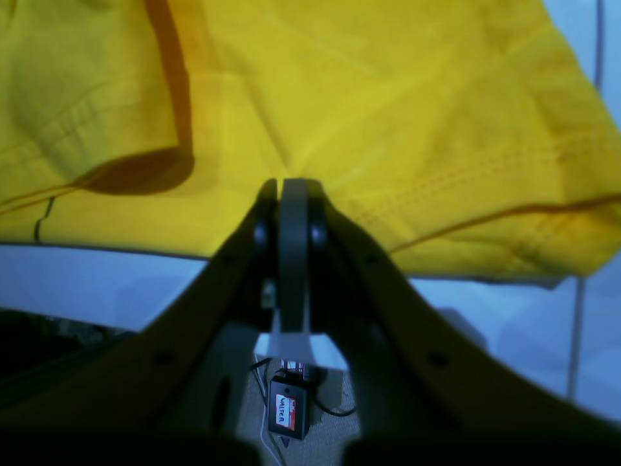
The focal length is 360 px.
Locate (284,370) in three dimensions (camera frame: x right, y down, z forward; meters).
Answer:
(-0.057, 0.301, 0.774)

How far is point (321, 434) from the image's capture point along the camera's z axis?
2.652 ft

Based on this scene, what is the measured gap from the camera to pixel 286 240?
9.1 cm

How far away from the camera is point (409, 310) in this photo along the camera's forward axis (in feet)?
0.226

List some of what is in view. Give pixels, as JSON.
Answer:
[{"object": "T-shirt", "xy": [337, 116]}]

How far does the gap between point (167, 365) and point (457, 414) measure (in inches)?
1.70

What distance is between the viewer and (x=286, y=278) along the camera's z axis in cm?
9.3

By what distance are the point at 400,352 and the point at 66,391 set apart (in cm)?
5.1

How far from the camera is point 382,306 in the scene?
0.069 meters

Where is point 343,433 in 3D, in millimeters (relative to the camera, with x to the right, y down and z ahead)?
(73, 451, 798)

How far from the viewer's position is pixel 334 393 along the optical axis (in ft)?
2.609

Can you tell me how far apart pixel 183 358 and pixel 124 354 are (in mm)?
10

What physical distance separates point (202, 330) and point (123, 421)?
1.9cm

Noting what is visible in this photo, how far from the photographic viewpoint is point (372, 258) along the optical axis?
0.277 ft

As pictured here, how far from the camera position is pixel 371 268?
81mm
